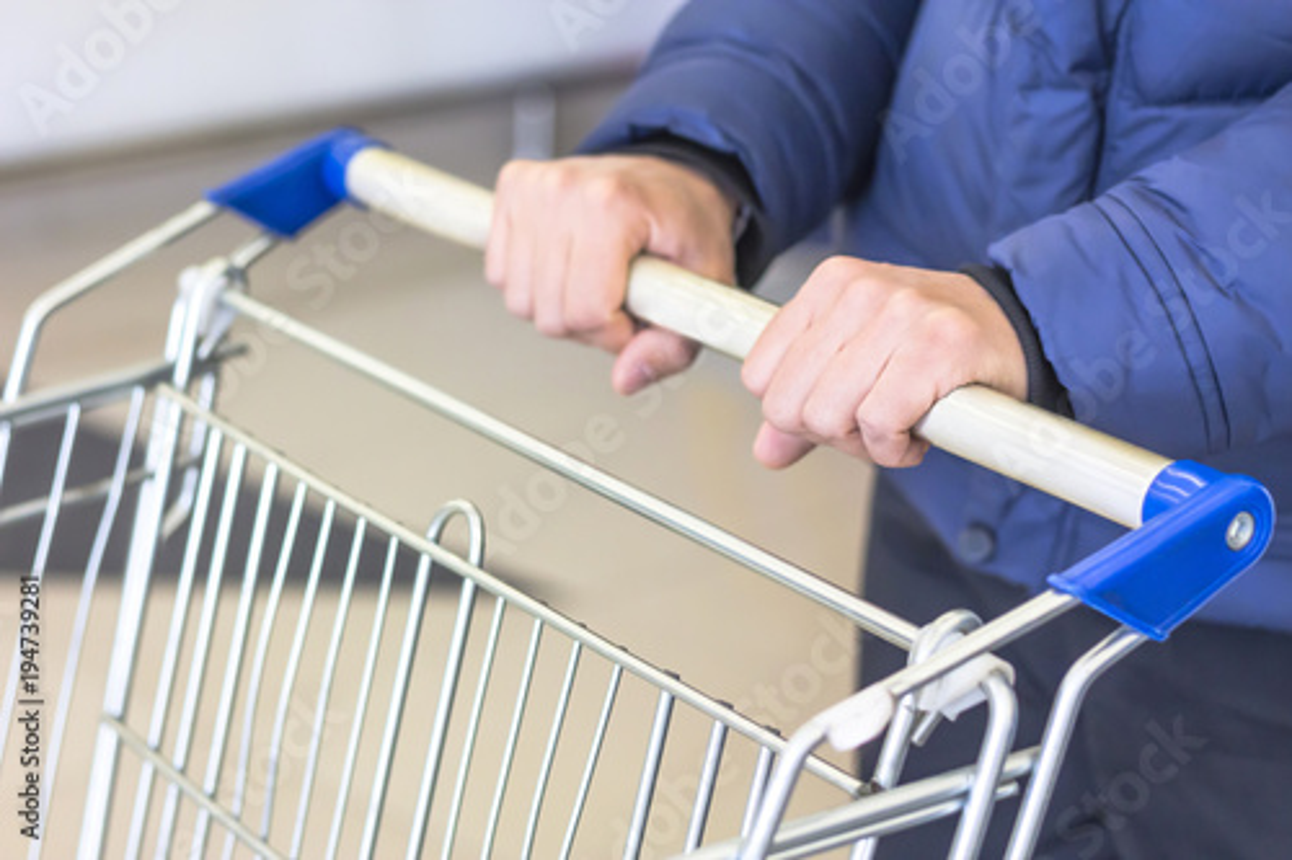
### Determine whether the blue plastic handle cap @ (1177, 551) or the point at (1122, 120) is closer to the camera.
The blue plastic handle cap @ (1177, 551).

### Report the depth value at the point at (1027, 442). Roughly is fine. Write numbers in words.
One hundred six centimetres.

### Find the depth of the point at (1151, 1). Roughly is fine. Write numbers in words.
One hundred twenty-four centimetres.

